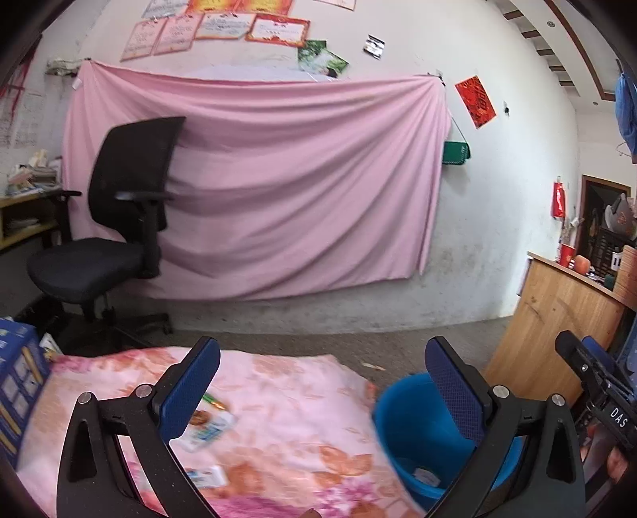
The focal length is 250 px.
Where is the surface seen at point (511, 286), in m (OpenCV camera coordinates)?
(1.713, 0.154, 1.680)

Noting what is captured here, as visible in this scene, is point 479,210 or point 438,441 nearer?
point 438,441

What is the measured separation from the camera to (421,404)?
0.390 meters

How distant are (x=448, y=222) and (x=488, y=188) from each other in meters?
0.449

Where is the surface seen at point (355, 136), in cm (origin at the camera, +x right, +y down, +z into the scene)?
(15.6, -56.8, 93.3)

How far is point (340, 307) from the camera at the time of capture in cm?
125.6

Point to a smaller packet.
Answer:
(207, 476)

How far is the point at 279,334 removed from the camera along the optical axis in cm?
121.4

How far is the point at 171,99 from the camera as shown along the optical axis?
66.0 cm

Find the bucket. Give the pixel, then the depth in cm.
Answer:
[414,434], 41.4 cm

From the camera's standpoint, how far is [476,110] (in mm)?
1069

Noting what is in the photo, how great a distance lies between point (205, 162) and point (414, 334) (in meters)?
1.454

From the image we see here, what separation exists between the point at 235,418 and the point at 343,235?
89.2 cm

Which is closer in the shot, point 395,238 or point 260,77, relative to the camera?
point 260,77

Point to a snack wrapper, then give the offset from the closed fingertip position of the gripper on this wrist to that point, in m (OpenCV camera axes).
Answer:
(207, 426), offset (-0.122, 0.138, 0.076)

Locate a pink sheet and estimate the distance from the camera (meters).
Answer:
(279, 187), 0.925 meters

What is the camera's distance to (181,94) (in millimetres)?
674

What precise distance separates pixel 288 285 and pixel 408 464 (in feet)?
2.759

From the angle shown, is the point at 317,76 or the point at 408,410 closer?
the point at 408,410

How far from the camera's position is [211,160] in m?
0.834

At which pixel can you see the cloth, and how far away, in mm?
[287, 403], 269 mm

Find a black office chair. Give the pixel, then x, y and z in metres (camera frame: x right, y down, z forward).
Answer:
(116,223), at (-0.815, -0.181, 0.715)

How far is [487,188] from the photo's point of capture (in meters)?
1.272
